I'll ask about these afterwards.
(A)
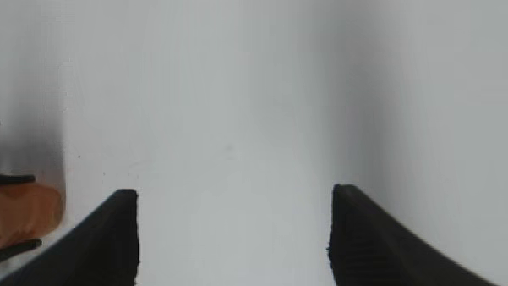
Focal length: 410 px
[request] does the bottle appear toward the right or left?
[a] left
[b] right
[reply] a
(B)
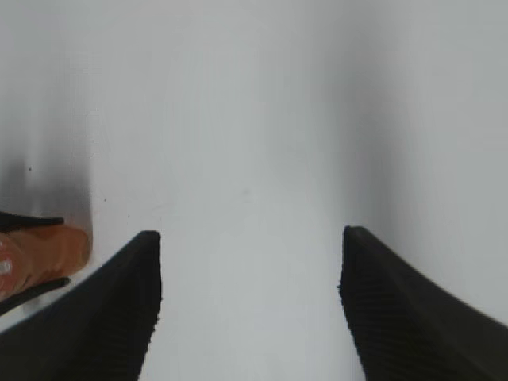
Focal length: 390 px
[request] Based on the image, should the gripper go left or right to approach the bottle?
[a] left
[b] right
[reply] a
